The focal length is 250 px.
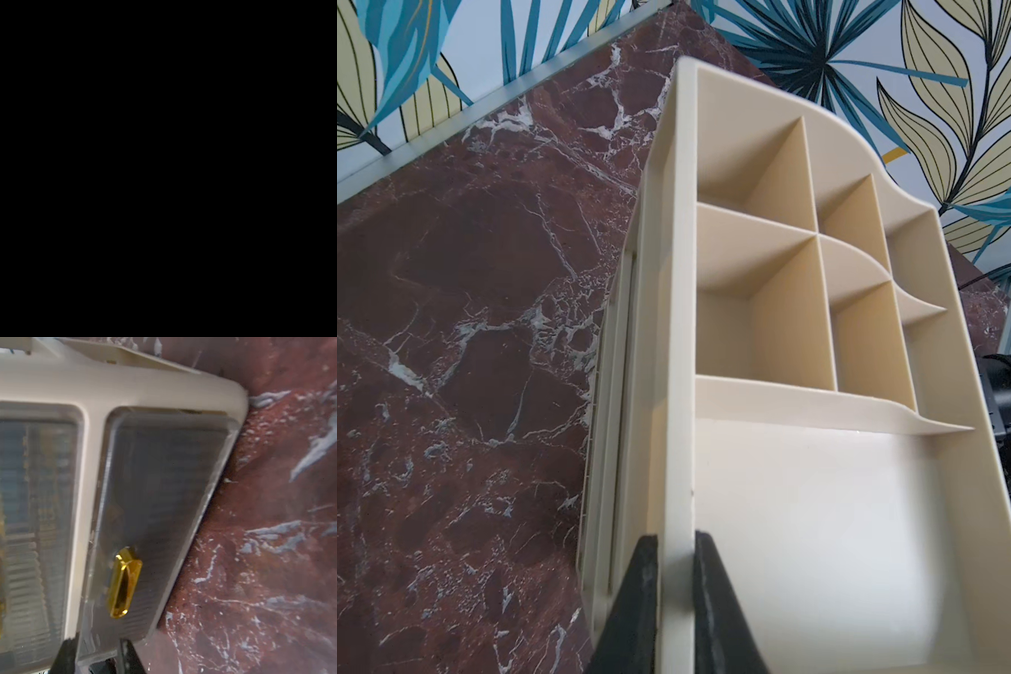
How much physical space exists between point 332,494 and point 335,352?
0.167 ft

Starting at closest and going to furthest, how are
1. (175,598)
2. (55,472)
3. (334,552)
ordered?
(55,472)
(334,552)
(175,598)

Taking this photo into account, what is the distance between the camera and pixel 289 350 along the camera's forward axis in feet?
0.432

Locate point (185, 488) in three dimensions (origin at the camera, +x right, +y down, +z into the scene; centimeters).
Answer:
(0.7, -0.8, 13.8)

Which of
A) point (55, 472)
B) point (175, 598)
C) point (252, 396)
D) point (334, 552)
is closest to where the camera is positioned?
point (55, 472)

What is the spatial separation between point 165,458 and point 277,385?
0.202 feet

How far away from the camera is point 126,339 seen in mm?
246

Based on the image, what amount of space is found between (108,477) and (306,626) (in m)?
0.108

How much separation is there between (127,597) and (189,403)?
10.7cm

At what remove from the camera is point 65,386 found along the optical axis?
84 mm

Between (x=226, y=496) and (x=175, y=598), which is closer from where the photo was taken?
(x=226, y=496)

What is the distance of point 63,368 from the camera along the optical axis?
84mm

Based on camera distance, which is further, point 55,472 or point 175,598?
point 175,598

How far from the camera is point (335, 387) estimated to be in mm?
120

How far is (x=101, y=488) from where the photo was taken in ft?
0.360

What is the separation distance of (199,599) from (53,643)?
10.5 cm

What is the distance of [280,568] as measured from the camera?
143 millimetres

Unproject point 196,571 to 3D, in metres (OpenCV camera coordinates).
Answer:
(0.017, 0.043, 0.191)

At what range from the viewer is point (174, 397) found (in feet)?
0.360

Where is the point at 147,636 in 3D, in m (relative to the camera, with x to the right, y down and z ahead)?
(-0.019, 0.103, 0.217)

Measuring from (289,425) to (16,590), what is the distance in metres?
0.152

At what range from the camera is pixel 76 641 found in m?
0.166
